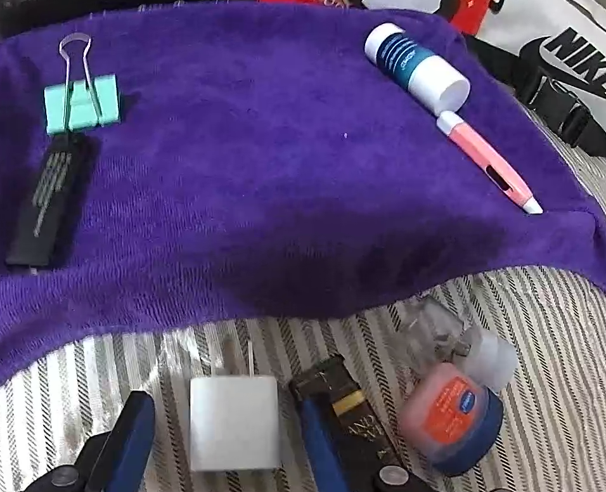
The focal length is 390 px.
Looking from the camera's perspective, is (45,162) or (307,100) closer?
(45,162)

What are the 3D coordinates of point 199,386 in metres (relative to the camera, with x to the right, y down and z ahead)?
(-0.030, 0.042, 0.107)

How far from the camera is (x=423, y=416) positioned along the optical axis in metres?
0.12

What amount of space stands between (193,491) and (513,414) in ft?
0.46

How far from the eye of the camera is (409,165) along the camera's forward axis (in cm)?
21.1

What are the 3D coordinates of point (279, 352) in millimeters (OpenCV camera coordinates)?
(-8, 39, 141)

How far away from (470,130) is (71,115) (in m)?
0.24

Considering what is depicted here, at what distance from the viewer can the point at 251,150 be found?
0.19 meters

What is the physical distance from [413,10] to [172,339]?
31.7 centimetres

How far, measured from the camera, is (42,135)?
0.569 feet

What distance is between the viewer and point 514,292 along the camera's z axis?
18.5cm

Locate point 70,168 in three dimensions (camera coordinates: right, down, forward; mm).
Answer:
(-103, -39, 152)

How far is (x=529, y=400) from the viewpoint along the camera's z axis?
15.3 cm

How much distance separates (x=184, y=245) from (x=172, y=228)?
0.034 ft

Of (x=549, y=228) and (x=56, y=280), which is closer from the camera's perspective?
(x=56, y=280)

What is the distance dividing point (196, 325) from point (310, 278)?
46 mm

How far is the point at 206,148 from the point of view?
0.611 feet

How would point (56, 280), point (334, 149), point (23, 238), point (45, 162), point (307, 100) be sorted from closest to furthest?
point (56, 280) → point (23, 238) → point (45, 162) → point (334, 149) → point (307, 100)

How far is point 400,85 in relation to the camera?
0.838ft

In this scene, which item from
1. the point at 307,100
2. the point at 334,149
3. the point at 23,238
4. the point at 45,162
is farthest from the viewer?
the point at 307,100

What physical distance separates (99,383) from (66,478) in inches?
2.51

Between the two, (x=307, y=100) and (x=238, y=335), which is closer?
(x=238, y=335)

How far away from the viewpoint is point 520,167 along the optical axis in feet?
0.77
